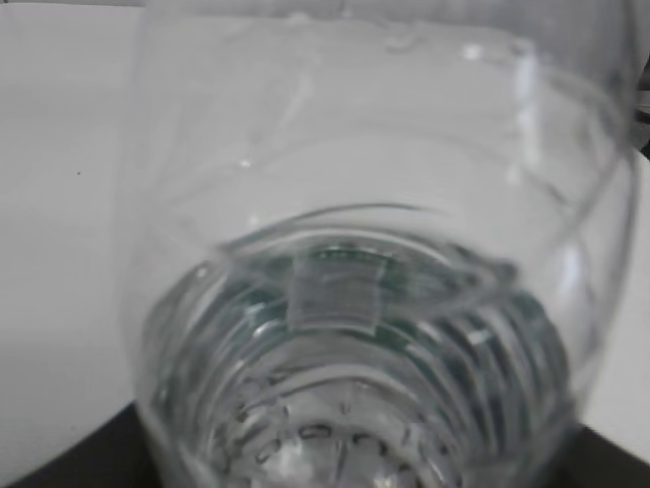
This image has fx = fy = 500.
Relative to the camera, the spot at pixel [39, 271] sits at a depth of 8 inches.
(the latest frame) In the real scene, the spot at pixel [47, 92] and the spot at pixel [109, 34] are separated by 5 inches, point to point.
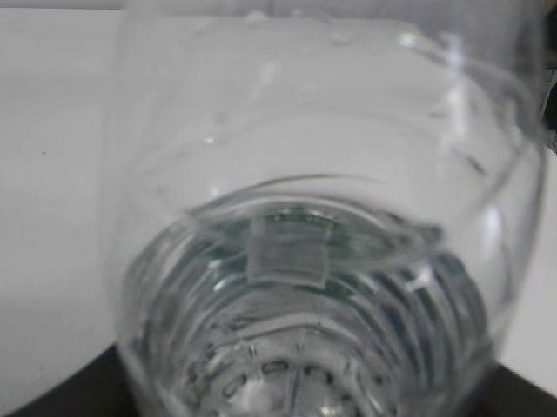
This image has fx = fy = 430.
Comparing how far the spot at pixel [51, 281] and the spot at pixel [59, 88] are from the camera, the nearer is the spot at pixel [51, 281].
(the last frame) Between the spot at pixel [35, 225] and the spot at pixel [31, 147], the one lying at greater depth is the spot at pixel [31, 147].
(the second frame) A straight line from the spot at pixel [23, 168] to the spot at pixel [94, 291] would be 5 inches long.
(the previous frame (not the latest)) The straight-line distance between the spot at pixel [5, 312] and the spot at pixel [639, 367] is 9 inches.
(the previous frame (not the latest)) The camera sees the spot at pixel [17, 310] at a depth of 7 inches.
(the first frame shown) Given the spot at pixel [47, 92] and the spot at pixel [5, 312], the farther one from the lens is the spot at pixel [47, 92].
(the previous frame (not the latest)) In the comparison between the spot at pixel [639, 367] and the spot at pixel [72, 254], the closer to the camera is the spot at pixel [639, 367].
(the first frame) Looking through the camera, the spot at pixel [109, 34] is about 17 inches away.
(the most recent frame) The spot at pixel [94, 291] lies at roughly 7 inches from the camera.
